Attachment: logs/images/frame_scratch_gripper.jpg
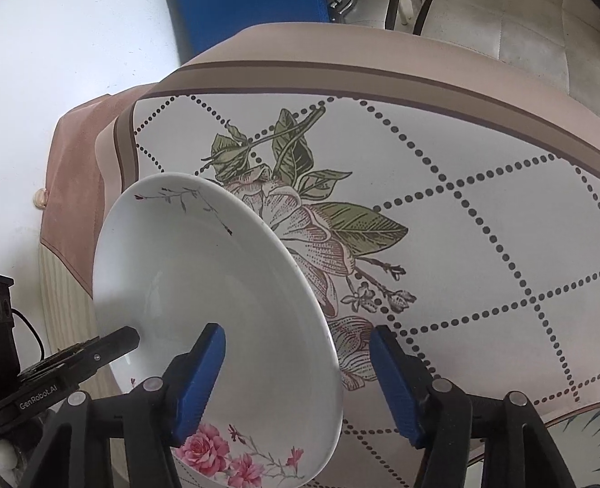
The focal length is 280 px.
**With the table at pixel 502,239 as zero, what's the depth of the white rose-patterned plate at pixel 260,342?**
Approximately 5.3cm.

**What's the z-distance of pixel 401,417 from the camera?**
7.4cm, roughly.

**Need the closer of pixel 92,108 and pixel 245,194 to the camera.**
Pixel 245,194 is closer to the camera.

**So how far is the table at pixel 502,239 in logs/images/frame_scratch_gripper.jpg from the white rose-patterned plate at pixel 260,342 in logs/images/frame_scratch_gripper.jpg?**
Roughly 13.2cm in a straight line.

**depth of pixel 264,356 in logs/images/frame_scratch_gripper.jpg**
Close to 14.8cm.

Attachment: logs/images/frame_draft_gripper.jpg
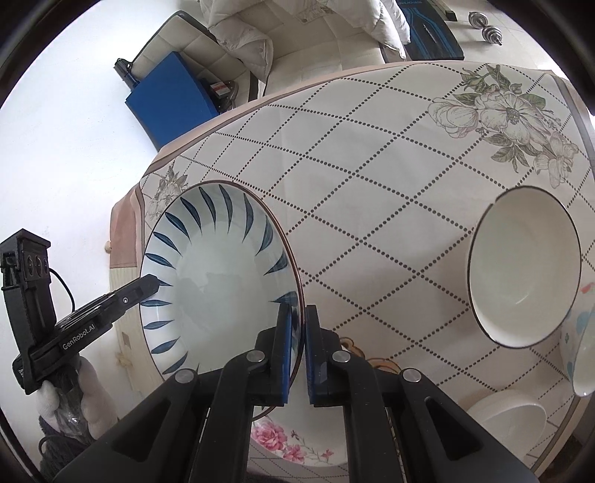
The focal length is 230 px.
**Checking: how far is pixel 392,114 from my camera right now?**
The depth is 19.2cm.

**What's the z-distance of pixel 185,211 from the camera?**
It's about 16.2cm away.

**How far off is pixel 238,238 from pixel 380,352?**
Roughly 17.5cm in a straight line.

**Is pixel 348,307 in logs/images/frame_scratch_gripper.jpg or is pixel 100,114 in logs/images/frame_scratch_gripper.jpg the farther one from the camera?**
It's pixel 100,114 in logs/images/frame_scratch_gripper.jpg.

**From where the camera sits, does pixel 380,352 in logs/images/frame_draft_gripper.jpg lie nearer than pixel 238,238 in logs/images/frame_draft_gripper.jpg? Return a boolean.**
False

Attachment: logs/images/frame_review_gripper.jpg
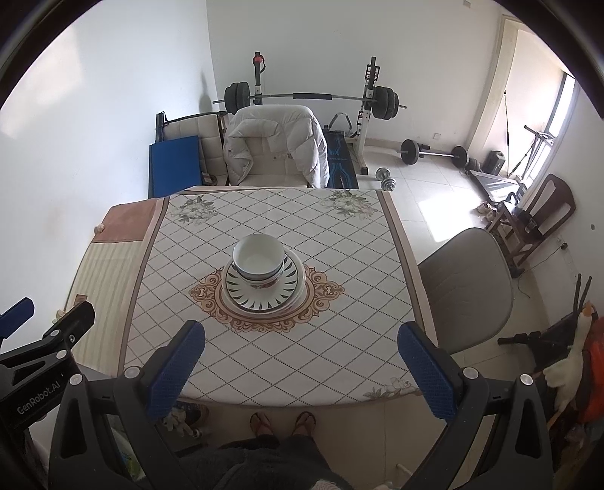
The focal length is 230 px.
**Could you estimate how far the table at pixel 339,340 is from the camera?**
Approximately 52.8cm.

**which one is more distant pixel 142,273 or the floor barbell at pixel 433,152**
The floor barbell at pixel 433,152, by depth.

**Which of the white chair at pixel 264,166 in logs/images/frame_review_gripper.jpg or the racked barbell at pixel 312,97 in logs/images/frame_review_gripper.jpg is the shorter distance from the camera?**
The white chair, it seems.

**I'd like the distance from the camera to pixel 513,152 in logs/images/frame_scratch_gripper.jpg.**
Pixel 513,152 in logs/images/frame_scratch_gripper.jpg sits about 8.9cm away.

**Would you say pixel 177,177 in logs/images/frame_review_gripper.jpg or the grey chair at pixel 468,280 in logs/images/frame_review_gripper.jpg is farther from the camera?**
It's pixel 177,177 in logs/images/frame_review_gripper.jpg.

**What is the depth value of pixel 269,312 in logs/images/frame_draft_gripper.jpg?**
About 14.5cm.

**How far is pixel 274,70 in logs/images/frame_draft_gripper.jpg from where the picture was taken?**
Looks like 62.0cm.

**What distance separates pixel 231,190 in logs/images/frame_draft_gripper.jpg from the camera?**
Roughly 13.9cm from the viewpoint.

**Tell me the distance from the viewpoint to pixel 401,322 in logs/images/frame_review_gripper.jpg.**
Somewhere near 54.8cm.

